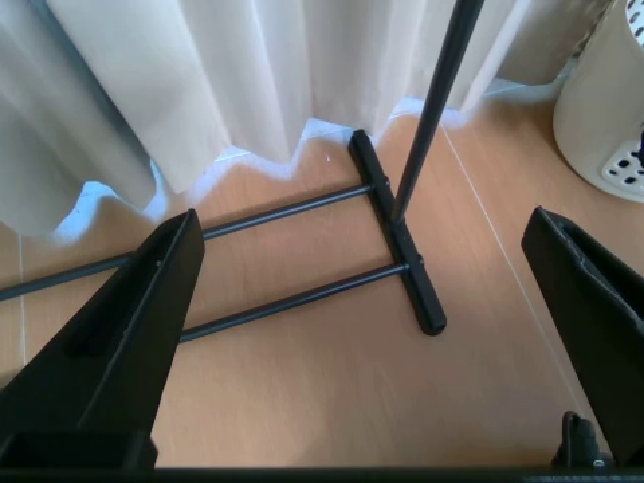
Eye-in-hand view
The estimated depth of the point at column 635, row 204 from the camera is 82.6 centimeters.
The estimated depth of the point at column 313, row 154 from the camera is 87.4 centimeters.
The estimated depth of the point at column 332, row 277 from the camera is 77.3 centimeters.
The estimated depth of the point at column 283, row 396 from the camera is 69.6 centimeters.
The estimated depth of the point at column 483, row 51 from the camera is 73.9 centimeters.
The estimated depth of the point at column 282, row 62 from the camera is 63.0 centimeters.
